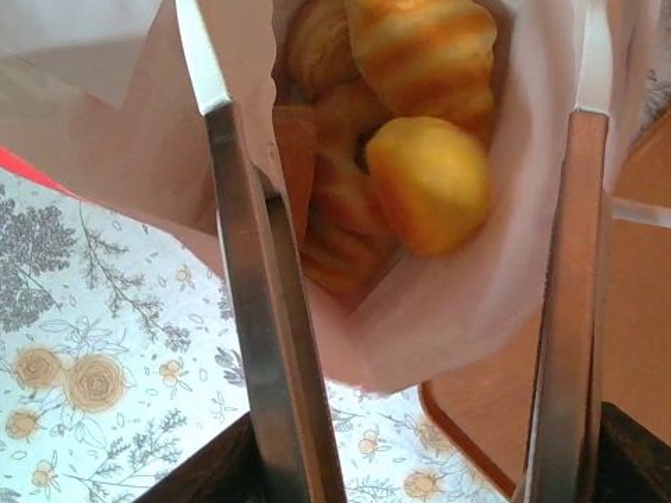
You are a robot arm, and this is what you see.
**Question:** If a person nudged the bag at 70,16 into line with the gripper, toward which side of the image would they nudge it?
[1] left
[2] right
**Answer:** [2] right

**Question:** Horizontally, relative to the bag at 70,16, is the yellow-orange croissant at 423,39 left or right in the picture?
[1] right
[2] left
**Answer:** [1] right

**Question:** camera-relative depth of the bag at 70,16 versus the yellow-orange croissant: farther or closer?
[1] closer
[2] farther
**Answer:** [1] closer

